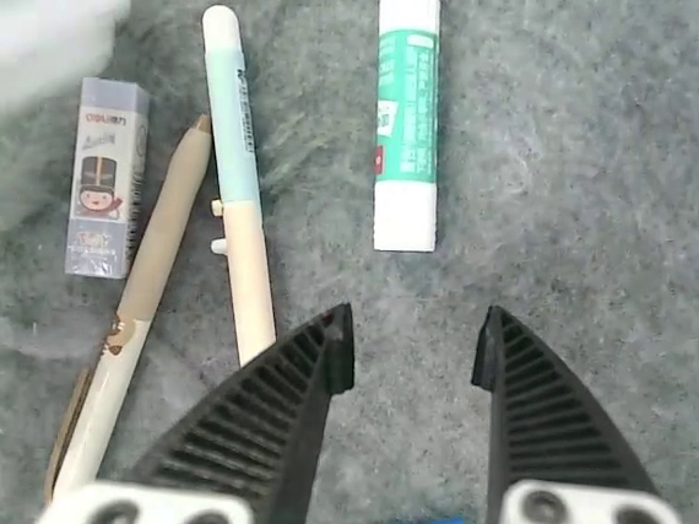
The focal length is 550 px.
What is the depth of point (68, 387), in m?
0.181
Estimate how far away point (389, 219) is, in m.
0.178
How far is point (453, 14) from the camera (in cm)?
19.4
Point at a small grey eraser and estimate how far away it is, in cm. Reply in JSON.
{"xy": [106, 177], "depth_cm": 17.1}
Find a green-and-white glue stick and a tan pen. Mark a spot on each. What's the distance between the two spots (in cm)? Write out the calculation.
Green-and-white glue stick: at (405, 118), depth ≈ 17.6 cm
Tan pen: at (146, 273), depth ≈ 17.7 cm
Offset across the image ≈ 9.6 cm
Depth offset = 17.7 - 17.6 = 0.1 cm
Distance = √(offset across the image² + depth offset²) = √(9.6² + 0.1²) = 9.6 cm
